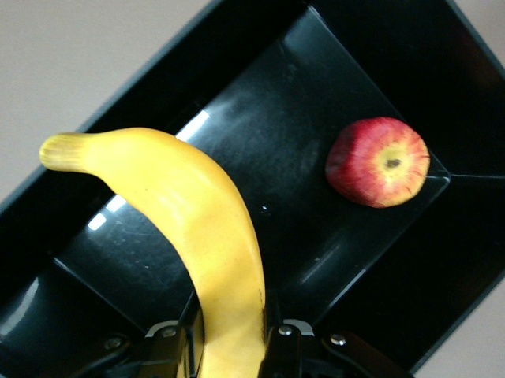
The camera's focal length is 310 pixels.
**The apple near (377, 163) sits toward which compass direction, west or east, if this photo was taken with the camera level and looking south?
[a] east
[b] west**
b

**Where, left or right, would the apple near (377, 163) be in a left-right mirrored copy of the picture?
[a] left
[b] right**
a

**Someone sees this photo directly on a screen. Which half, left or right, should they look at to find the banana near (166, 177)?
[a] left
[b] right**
a

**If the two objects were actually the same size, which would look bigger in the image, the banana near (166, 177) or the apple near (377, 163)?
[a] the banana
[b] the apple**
a

